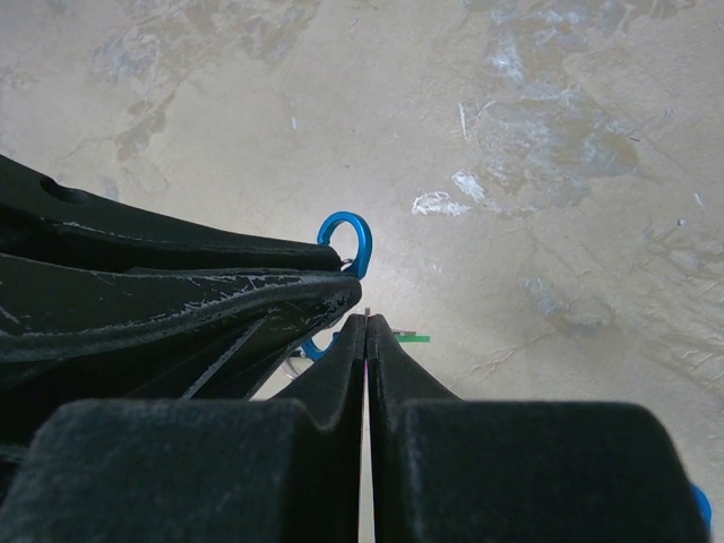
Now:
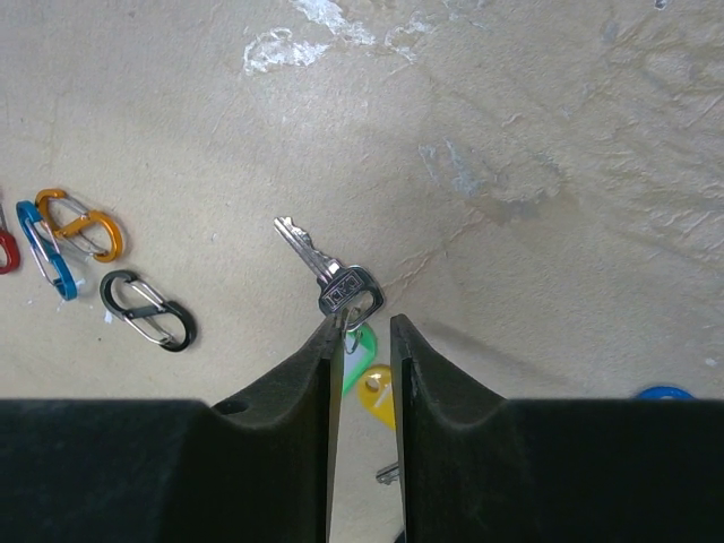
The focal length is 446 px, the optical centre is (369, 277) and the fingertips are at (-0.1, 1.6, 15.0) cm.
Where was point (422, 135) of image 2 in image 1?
[522, 271]
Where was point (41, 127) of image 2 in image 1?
[258, 217]
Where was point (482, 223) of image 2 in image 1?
[554, 334]
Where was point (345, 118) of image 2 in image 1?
[472, 251]
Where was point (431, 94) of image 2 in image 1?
[532, 247]
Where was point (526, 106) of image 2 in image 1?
[593, 266]
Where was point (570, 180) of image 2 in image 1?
[618, 316]
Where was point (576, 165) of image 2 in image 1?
[622, 307]
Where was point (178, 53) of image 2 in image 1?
[370, 193]
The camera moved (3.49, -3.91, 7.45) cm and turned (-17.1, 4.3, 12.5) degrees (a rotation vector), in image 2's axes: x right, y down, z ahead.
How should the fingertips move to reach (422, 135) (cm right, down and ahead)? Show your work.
Match in image 1: (522, 271)
Lens distortion: small
Without the rotation = (522, 271) rotated by (17.1, -4.3, -12.5) degrees = (474, 104)
Disparity in x = 474 - 422 = 52 px
Pixels from centre = 474 - 369 = 105 px
Depth = (focal length * move right - pixels from centre * move ahead) / disparity = (446 * 3.49 - 105 * 7.45) / 52 = (1556.54 - 782.25) / 52 = 774.29 / 52 = 14.9 cm
Right of the camera = (x - centre x) * depth / focal length = (422 - 369) * 14.9 / 446 = 1.8 cm
Down from the camera = (y - centre y) * depth / focal length = (135 - 277) * 14.9 / 446 = -4.7 cm
From the fingertips = (right, down, depth) - fingertips = (1.8, -4.7, 14.9) - (-0.1, 1.6, 15.0) = (1.9, -6.3, -0.1) cm
Is that point where the fingertips would close? no
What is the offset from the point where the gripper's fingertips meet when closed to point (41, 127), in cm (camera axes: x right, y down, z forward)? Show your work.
Match in image 1: (258, 217)
Lens distortion: small
Without the rotation = (258, 217) rotated by (17.1, -4.3, -12.5) degrees = (184, 103)
Disparity in x = 184 - 41 = 143 px
Pixels from centre = 184 - 369 = -185 px
Depth = (focal length * move right - pixels from centre * move ahead) / disparity = (446 * 3.49 - (-185) * 7.45) / 143 = (1556.54 - (-1378.25)) / 143 = 2934.79 / 143 = 20.5 cm
Right of the camera: about -15.3 cm
Down from the camera: about -7.0 cm
From the fingertips = (right, down, depth) - fingertips = (-15.3, -7.0, 20.5) - (-0.1, 1.6, 15.0) = (-15.2, -8.6, 5.5) cm
Is that point where the fingertips would close? no
